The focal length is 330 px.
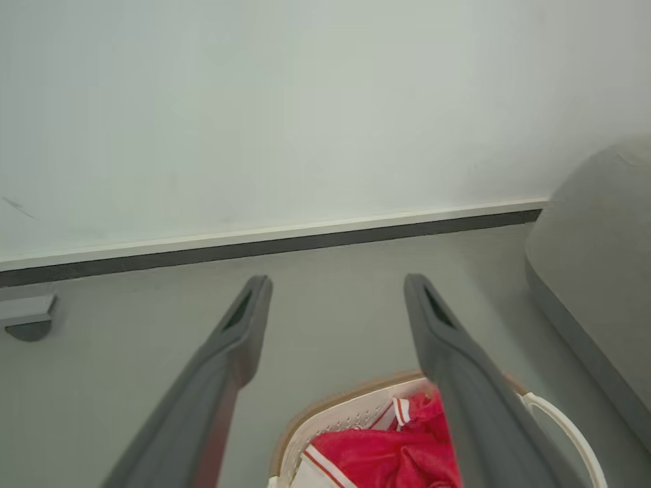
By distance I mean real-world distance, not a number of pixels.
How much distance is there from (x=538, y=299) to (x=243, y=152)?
582 mm

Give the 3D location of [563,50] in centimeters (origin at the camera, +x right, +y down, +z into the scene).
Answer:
(41.8, -34.1, 57.1)

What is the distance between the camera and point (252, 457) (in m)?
0.440

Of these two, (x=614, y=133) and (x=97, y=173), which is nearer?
(x=97, y=173)

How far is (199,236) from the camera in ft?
2.212

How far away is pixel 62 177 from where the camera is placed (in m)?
0.548

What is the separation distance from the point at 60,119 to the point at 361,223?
551 mm

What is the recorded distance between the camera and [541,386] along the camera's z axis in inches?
20.25

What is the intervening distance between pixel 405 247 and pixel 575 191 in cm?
35.2

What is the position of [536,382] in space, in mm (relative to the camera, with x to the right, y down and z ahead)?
(346, 227, 519)

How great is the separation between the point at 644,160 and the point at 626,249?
0.386ft

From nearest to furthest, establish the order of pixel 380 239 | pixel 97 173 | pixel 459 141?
pixel 97 173, pixel 459 141, pixel 380 239

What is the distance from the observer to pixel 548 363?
0.545m

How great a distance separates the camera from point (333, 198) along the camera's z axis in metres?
0.682

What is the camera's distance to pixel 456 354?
0.075 meters

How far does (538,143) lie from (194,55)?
0.671 m

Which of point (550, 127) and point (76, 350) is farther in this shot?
point (550, 127)

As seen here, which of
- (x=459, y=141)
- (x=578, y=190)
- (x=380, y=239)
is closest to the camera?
(x=578, y=190)

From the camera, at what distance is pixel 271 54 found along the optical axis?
0.497 meters

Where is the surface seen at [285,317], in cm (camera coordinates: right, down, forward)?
(-7.5, 13.9, 61.8)

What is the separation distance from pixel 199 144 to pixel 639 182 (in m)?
0.632

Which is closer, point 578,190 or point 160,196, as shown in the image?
point 578,190

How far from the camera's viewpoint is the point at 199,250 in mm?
697
